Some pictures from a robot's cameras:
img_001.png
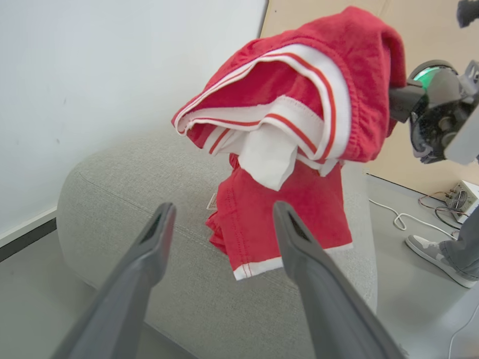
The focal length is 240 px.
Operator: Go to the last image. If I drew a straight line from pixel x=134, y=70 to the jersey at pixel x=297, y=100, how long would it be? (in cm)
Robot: It comes to 71.9 centimetres.
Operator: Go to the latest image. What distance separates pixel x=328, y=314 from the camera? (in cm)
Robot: Depth: 6.2 centimetres.
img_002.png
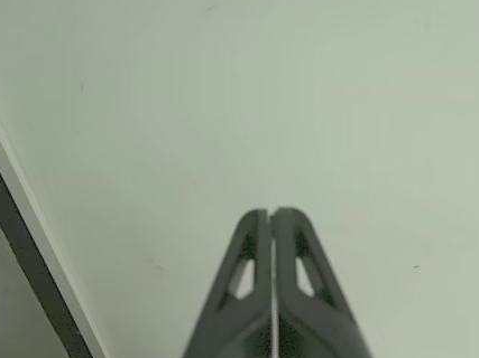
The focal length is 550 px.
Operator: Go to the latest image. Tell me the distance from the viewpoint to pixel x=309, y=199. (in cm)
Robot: About 71.3 centimetres from the camera.
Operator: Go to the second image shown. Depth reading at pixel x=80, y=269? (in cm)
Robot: The camera is 82.2 centimetres from pixel x=80, y=269.
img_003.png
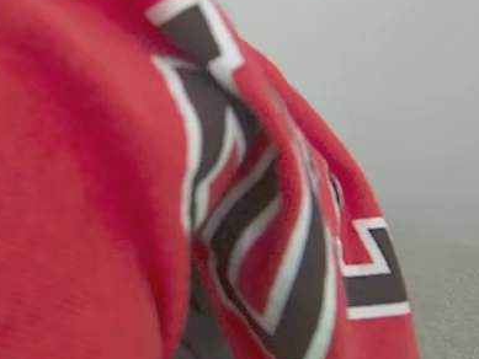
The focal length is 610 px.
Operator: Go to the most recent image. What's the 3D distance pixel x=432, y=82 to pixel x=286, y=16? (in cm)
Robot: Estimated: 16.7 centimetres.
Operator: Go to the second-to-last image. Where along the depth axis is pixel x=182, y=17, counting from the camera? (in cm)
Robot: 60.8 centimetres from the camera.
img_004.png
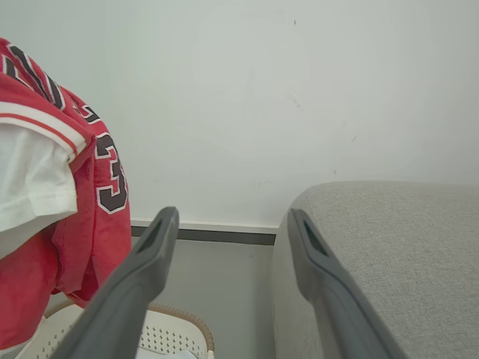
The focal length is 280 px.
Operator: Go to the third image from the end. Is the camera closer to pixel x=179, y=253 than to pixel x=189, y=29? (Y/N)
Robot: N
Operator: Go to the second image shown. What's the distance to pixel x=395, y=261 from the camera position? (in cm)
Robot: Its depth is about 75.2 centimetres.
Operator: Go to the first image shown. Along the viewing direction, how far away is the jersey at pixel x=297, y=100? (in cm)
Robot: 14.4 centimetres or so.
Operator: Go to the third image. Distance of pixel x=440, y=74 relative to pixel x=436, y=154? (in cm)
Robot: Around 9.3 centimetres.
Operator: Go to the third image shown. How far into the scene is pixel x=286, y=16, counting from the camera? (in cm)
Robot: Somewhere near 60.2 centimetres.
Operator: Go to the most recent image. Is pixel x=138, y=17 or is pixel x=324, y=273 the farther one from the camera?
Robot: That's pixel x=138, y=17.
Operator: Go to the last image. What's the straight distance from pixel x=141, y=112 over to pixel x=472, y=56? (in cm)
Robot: Just about 74.4 centimetres.
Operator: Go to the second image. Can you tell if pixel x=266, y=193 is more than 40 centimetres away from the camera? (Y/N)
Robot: Y
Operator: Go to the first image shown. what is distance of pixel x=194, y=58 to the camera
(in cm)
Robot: That's 96.0 centimetres.
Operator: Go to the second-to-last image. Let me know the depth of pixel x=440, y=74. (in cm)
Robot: 64.7 centimetres from the camera.
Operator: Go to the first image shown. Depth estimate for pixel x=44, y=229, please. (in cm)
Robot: That's 59.8 centimetres.
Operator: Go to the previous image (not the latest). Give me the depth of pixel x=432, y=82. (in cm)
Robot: 65.1 centimetres or so.
